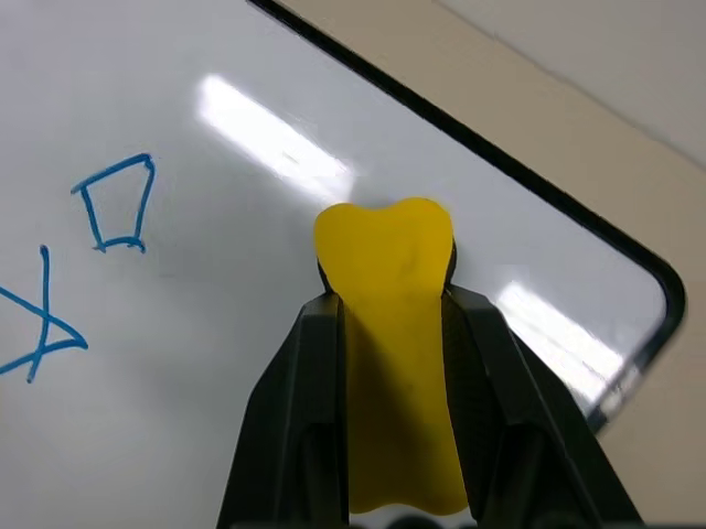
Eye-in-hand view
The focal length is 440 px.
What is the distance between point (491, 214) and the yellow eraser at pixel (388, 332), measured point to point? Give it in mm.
Roughly 51 millimetres.
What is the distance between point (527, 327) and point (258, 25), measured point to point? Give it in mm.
Roughly 119 millimetres.
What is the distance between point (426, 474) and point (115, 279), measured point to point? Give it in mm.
Roughly 104 millimetres.
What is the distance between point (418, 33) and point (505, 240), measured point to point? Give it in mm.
Roughly 66 millimetres.
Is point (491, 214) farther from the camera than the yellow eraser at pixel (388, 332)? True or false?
True.
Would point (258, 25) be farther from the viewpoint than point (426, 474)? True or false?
True.
